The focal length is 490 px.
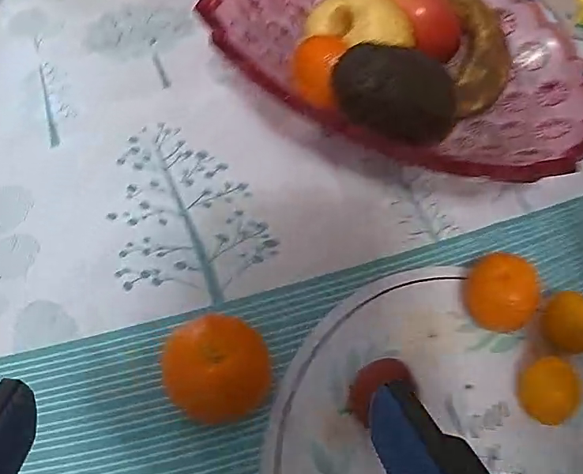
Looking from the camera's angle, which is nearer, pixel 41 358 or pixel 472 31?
pixel 41 358

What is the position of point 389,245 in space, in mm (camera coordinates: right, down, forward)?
(54, 4, 263)

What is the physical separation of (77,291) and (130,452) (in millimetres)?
86

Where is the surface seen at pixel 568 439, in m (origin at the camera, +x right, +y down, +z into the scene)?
(0.154, 0.103, 0.214)

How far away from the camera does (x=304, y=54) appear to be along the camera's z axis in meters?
0.26

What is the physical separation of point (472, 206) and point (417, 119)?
0.09m

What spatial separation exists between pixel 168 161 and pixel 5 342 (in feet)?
0.45

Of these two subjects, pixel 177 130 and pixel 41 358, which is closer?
pixel 41 358

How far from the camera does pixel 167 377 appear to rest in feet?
0.60

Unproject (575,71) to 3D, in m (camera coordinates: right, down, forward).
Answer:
(0.207, -0.116, 0.289)

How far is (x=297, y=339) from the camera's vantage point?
0.745ft

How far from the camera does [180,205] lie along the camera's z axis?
25.9 cm

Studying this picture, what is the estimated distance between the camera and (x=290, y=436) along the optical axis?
0.20m

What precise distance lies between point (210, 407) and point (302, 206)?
0.13m

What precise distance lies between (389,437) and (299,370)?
0.377ft

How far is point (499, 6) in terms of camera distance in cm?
34.1

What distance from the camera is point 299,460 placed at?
0.643ft

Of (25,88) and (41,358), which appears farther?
(25,88)

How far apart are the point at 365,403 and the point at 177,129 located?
19.4cm

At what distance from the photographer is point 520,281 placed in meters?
0.22

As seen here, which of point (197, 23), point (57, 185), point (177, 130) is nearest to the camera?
point (57, 185)

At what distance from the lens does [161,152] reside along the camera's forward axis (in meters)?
0.28

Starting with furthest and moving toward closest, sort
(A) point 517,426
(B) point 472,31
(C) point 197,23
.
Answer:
(C) point 197,23 > (B) point 472,31 > (A) point 517,426
